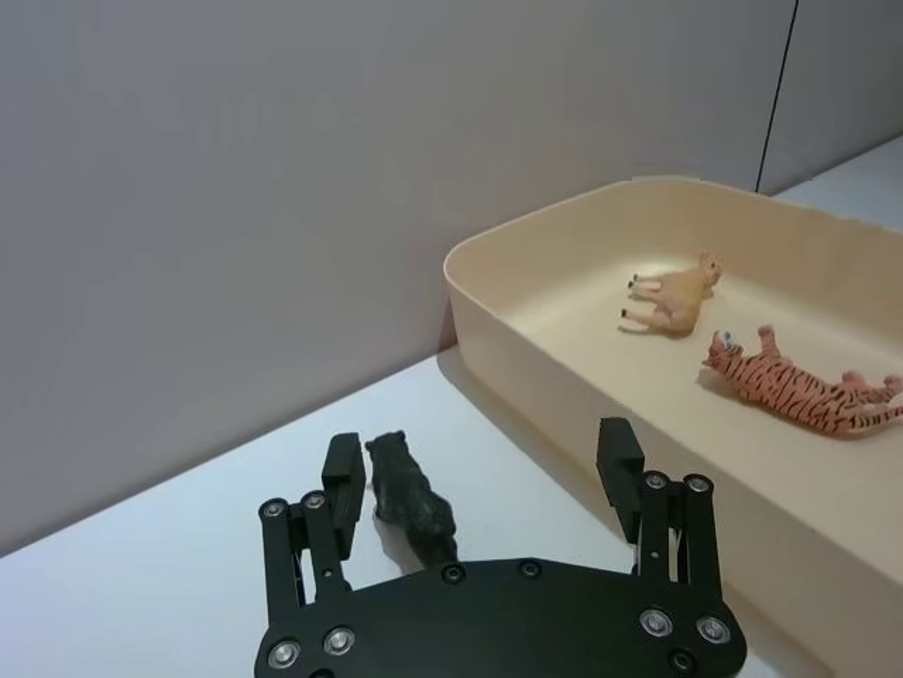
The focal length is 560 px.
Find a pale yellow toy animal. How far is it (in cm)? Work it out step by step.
Position in the image: (682, 290)
Endpoints: (640, 275), (705, 299)
Size in the image = √((705 - 640)² + (299 - 275)²) = 69 px
True size ≈ 4.9 cm
Depth = focal length · true size / size in the image = 560 · 4.9 / 69 = 39.8 cm
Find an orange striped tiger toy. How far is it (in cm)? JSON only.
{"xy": [766, 377], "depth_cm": 33.3}
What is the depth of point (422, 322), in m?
0.40
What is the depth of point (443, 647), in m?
0.10
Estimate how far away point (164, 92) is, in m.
0.24
